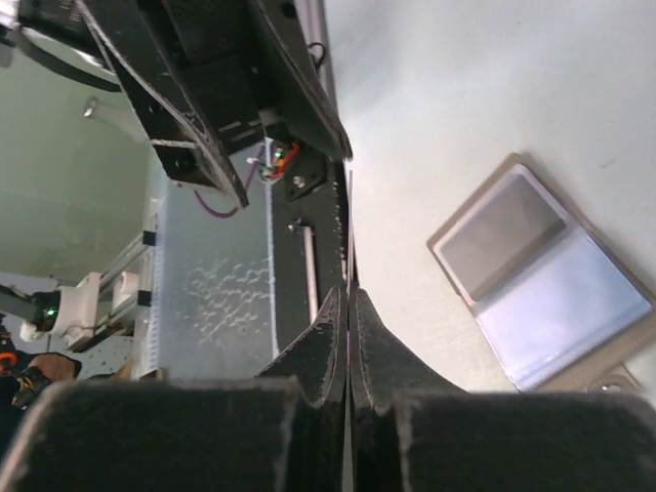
**Question:** Let me know the depth of the spot at pixel [268, 45]. Give it in m. Roughly is fine.
**Answer:** 0.22 meters or so.

**Question:** Which object, the spot at pixel [337, 445] or the spot at pixel [539, 146], has more distance to the camera?
**Answer:** The spot at pixel [539, 146] is the farther one.

**Question:** Quick one: the spot at pixel [625, 251] nearer the lens than the spot at pixel [93, 314]?
**Answer:** Yes

